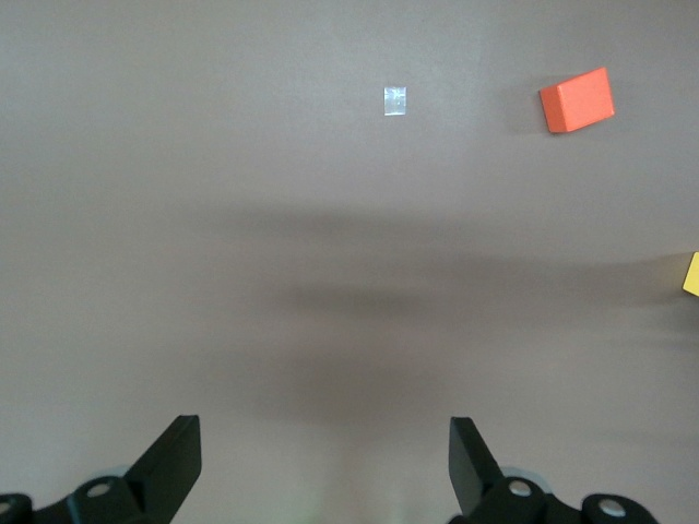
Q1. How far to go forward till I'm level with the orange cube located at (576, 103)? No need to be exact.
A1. Roughly 29 centimetres.

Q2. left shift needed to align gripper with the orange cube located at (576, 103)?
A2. No.

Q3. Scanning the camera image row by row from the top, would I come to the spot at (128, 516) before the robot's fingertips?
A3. No.

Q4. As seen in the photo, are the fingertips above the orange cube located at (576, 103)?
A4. No.

